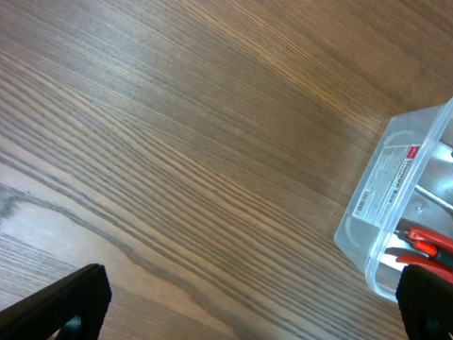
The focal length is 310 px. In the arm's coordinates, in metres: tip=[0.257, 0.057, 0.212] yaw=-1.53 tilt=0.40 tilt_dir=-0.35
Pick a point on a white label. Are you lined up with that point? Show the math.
White label: at (397, 156)
Where the gripper would land: (219, 184)
Offset right in the image ≈ 0.162 m
Offset up in the image ≈ 0.033 m
Image right, in the arm's axes = (cos(yaw), sin(yaw)) = (cos(-1.53), sin(-1.53)) = (0.041, -0.999)
Image up, in the arm's axes = (-sin(yaw), cos(yaw)) = (0.999, 0.041)
Move = offset right * image right + offset up * image up = 0.162 * (0.041, -0.999) + 0.033 * (0.999, 0.041) = (0.040, -0.160) m
Goal = tip + move = (0.257, 0.057) + (0.040, -0.160) = (0.297, -0.103) m
Length of the move = sqrt(0.040^2 + (-0.160)^2) = 0.165 m
Lined up (within 0.02 m)? 0.165 >= 0.02, so no
